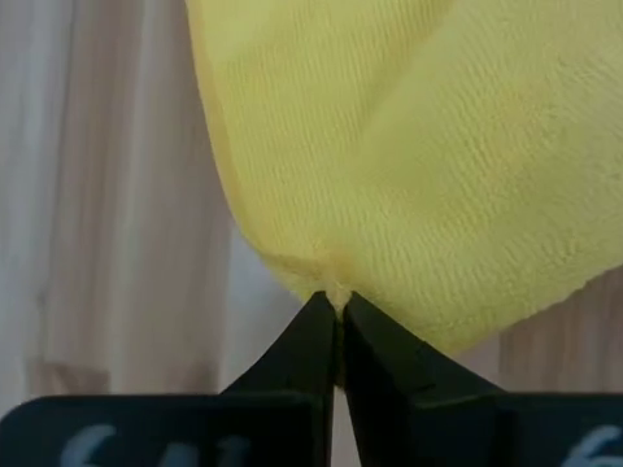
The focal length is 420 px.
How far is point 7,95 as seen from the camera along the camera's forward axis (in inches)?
6.78

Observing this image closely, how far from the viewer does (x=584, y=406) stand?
0.035 m

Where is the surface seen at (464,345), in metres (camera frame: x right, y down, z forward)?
(0.043, 0.032, 0.121)

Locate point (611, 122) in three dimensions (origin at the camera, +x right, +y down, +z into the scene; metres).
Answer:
(0.081, -0.030, 0.116)

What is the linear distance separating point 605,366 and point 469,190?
0.062 meters

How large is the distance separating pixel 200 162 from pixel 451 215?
0.087 meters

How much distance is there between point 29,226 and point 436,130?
159 millimetres

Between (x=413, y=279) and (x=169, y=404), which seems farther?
(x=413, y=279)

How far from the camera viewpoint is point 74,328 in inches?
6.18

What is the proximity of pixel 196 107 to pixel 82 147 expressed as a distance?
0.051 metres

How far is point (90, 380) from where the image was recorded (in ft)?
0.505

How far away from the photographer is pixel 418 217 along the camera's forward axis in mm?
124

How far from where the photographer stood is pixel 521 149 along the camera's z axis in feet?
0.391

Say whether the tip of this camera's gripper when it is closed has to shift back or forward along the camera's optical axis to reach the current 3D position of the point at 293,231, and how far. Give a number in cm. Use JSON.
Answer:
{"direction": "forward", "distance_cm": 2.2}

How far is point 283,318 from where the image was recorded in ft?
0.458

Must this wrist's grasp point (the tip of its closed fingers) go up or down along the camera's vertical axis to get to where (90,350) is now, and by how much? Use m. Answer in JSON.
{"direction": "down", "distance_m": 0.024}

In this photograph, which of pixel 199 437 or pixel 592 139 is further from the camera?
pixel 592 139

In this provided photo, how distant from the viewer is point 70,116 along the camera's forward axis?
0.164 m

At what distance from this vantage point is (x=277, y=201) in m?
0.135

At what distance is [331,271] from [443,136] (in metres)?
0.051

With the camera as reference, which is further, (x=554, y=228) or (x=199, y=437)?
(x=554, y=228)

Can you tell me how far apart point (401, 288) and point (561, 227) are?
0.046 meters

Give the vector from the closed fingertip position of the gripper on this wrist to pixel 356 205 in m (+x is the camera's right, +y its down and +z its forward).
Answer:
(0.008, -0.029, 0.019)

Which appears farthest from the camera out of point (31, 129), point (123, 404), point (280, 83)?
point (31, 129)

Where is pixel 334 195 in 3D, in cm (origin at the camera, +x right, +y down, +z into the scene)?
(0.7, -1.2, 13.1)

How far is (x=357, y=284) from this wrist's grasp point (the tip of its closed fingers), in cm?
1.7

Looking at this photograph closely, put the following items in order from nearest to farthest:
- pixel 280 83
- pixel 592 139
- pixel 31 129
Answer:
pixel 592 139, pixel 280 83, pixel 31 129
